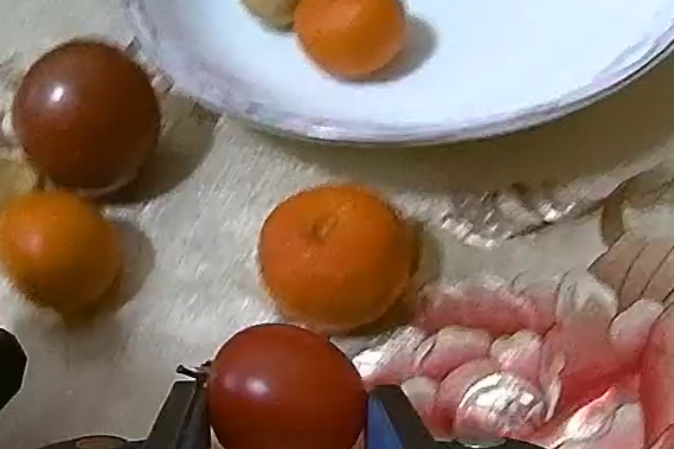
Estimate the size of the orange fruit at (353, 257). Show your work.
True size: about 3.5 cm
Opposite edges: (257, 257), (412, 257)
Size in the image = 412 - 257 = 155 px
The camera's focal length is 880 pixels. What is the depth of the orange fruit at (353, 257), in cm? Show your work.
Distance from the camera = focal length * true size / size in the image = 880 * 3.5 / 155 = 19.9 cm
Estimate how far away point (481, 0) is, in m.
0.257
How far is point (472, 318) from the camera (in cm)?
20.0
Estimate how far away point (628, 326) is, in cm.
19.1
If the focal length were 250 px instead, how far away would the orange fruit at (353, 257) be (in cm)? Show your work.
Distance from the camera = focal length * true size / size in the image = 250 * 3.5 / 155 = 5.6 cm
